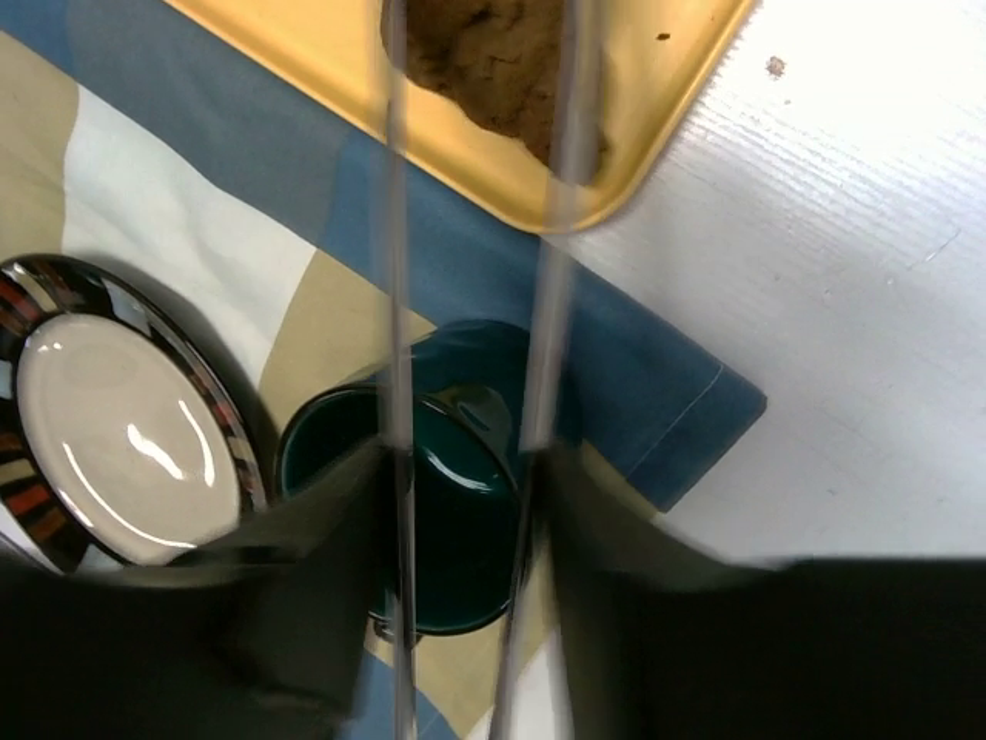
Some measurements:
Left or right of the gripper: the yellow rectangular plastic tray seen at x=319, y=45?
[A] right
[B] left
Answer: B
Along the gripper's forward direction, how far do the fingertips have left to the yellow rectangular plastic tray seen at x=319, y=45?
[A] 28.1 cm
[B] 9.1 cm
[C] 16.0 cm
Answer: C
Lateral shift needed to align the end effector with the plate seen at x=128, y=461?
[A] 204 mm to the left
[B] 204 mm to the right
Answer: A
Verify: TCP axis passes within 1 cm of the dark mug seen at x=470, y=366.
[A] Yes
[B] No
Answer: B
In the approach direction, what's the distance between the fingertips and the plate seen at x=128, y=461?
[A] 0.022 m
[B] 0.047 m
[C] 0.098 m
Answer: C
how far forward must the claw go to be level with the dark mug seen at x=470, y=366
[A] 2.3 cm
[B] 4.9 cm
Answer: B
